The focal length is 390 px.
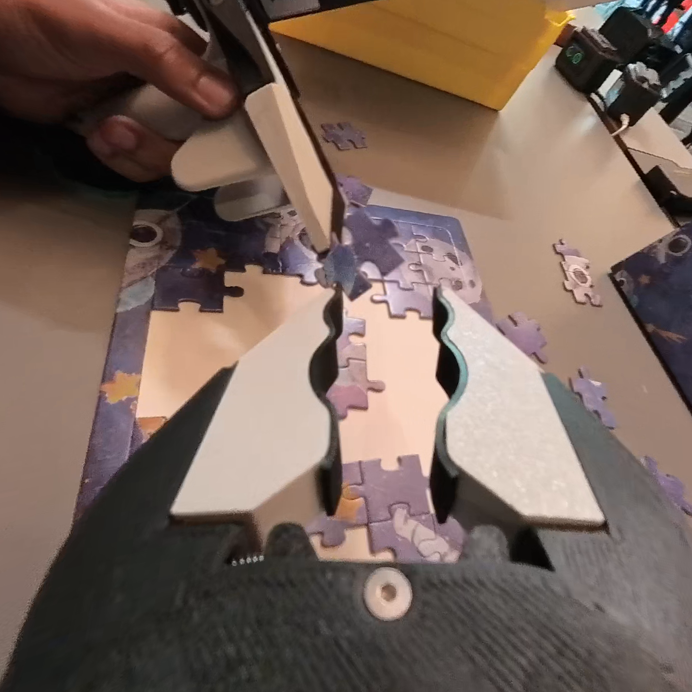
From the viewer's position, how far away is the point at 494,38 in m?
0.343

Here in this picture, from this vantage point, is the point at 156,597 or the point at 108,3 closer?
the point at 156,597

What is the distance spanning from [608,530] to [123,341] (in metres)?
0.196

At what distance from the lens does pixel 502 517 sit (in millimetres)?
64

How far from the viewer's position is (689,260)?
26.8cm

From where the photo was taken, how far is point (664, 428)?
0.808 ft

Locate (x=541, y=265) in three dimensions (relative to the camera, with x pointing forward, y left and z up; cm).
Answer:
(29.9, -16.3, 6.7)

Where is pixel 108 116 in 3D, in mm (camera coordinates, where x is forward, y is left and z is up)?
(191, 109, 109)

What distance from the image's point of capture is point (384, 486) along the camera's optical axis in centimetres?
18.6

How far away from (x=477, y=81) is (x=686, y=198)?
0.279m

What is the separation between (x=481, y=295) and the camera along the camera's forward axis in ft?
0.866

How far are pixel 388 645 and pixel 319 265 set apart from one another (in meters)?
0.211

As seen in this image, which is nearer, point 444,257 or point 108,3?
point 108,3

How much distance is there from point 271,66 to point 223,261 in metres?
0.104

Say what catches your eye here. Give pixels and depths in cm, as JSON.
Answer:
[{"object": "yellow bin", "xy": [428, 35], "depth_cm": 34.7}, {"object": "puzzle tray", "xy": [126, 342], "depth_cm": 19.2}, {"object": "grey bench", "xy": [453, 170], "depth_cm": 33.2}]

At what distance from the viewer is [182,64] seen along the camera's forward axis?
158 millimetres

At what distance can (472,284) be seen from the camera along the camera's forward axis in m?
0.267

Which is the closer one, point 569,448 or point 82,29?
point 569,448
